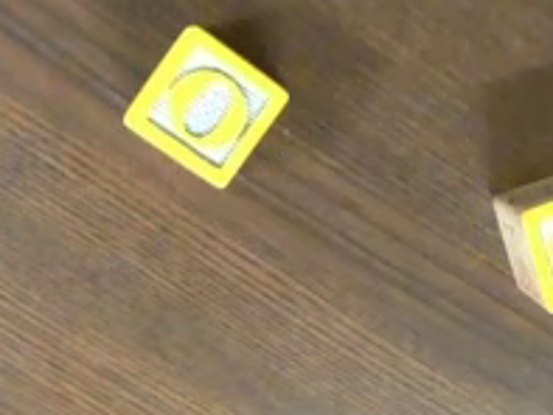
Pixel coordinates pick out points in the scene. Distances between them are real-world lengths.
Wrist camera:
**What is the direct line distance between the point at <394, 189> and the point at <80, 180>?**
8.9 centimeters

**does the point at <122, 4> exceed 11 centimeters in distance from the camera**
Yes

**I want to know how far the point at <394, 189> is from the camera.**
26.6 centimeters

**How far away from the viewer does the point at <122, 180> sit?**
26.5 centimeters

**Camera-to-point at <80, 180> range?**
26.4 centimeters

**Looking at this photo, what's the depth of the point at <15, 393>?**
27.3 centimeters

